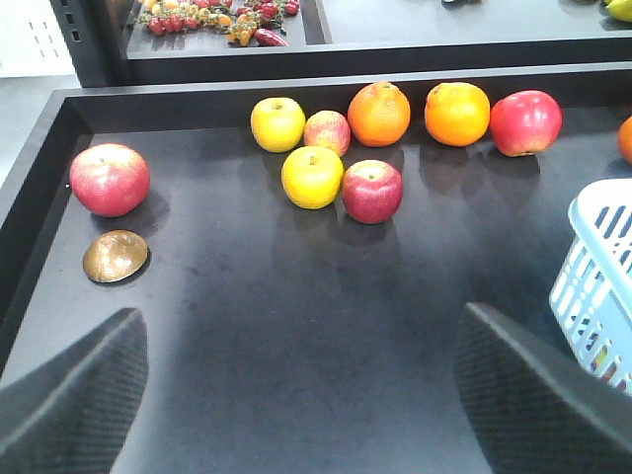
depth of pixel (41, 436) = 3 in
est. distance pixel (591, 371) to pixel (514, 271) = 6 in
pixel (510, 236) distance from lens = 24 in
